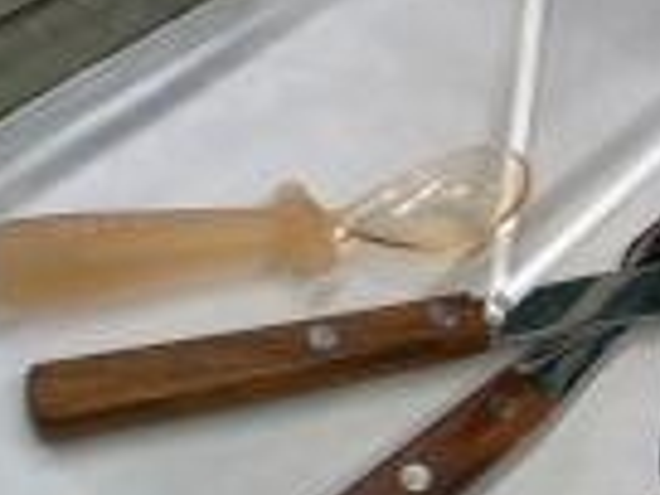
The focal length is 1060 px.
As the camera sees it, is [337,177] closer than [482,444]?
No

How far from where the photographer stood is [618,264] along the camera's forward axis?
26.4 centimetres

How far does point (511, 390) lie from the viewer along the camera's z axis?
0.223m

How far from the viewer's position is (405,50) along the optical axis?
304mm

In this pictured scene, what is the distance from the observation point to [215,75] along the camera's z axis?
28.4 centimetres

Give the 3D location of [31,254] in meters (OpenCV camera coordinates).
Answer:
(-0.063, 0.002, 0.218)

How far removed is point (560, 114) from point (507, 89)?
16 mm

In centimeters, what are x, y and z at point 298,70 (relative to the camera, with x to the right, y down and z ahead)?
(-0.9, -4.9, 29.1)

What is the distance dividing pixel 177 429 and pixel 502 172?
114mm

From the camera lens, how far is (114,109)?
269 mm

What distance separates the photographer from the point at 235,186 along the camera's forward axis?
0.850 ft

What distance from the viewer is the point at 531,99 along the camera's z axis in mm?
295

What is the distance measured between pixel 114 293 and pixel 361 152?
0.257 ft

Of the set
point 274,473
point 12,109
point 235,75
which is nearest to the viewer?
point 274,473

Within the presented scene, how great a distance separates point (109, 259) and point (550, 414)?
9.8cm

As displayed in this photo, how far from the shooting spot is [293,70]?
0.291 m

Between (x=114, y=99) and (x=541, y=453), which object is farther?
(x=114, y=99)

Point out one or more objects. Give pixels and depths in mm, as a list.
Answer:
- wooden knife handles (254, 361): 215 mm
